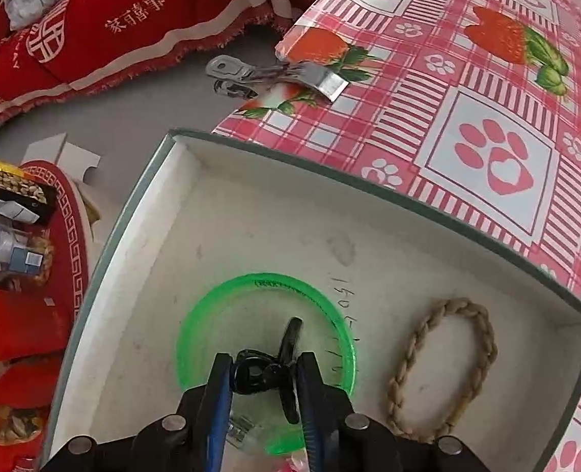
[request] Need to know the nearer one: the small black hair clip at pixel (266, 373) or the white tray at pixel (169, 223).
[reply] The small black hair clip.
